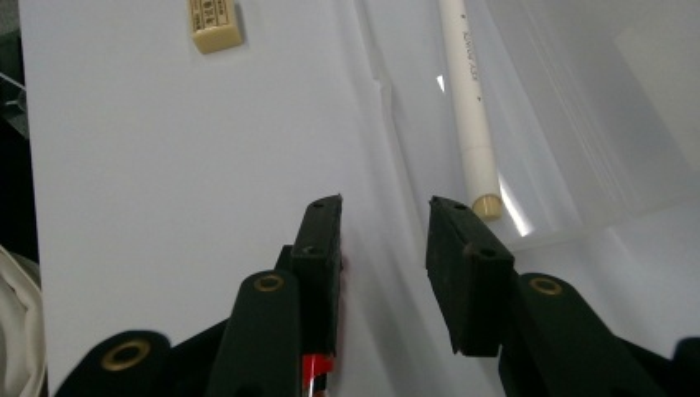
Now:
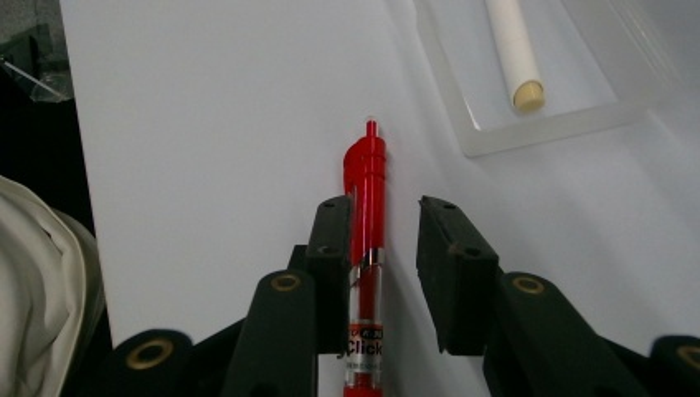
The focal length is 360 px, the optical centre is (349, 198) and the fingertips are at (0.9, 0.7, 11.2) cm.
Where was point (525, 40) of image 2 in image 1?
[486, 148]
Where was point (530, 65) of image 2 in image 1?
[489, 177]
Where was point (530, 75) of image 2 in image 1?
[489, 189]
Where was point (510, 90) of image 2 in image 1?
[470, 198]
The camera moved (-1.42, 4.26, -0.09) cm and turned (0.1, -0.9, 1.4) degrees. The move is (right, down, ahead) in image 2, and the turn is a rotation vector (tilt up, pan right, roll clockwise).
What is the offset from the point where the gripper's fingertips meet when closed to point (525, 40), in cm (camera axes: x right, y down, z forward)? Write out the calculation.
Same point in image 1: (486, 148)
Lens distortion: small
With the camera's turn undone = (486, 148) rotated by (-0.1, 0.9, -1.4) degrees = (491, 145)
Shift in y = 145 − 40 = 105 px
Pixels from centre = 145 − 198 = -53 px
Depth = (focal length × move down − pixels from centre × move ahead) ÷ shift = (360 × 4.26 − (-53) × (-0.09)) ÷ 105 = (1533.6 − 4.77) ÷ 105 = 1528.83 ÷ 105 = 14.6 cm
Right of the camera = (x − centre x) × depth ÷ focal length = (525 − 349) × 14.6 ÷ 360 = 7.1 cm
Down from the camera = (y − centre y) × depth ÷ focal length = (40 − 198) × 14.6 ÷ 360 = -6.4 cm
Offset = (right, down, depth) − fingertips = (7.1, -6.4, 14.6) − (0.9, 0.7, 11.2) = (6.2, -7.1, 3.4) cm
Between the fingers? no
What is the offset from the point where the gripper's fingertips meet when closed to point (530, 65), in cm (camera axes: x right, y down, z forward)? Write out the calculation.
Same point in image 1: (489, 177)
Lens distortion: small
With the camera's turn undone = (489, 177) rotated by (-0.1, 0.9, -1.4) degrees = (495, 174)
Shift in y = 174 − 65 = 109 px
Pixels from centre = 174 − 198 = -24 px
Depth = (focal length × move down − pixels from centre × move ahead) ÷ shift = (360 × 4.26 − (-24) × (-0.09)) ÷ 109 = (1533.6 − 2.16) ÷ 109 = 1531.44 ÷ 109 = 14.0 cm
Right of the camera = (x − centre x) × depth ÷ focal length = (530 − 349) × 14.0 ÷ 360 = 7.0 cm
Down from the camera = (y − centre y) × depth ÷ focal length = (65 − 198) × 14.0 ÷ 360 = -5.2 cm
Offset = (right, down, depth) − fingertips = (7.0, -5.2, 14.0) − (0.9, 0.7, 11.2) = (6.1, -5.9, 2.8) cm
Between the fingers? no
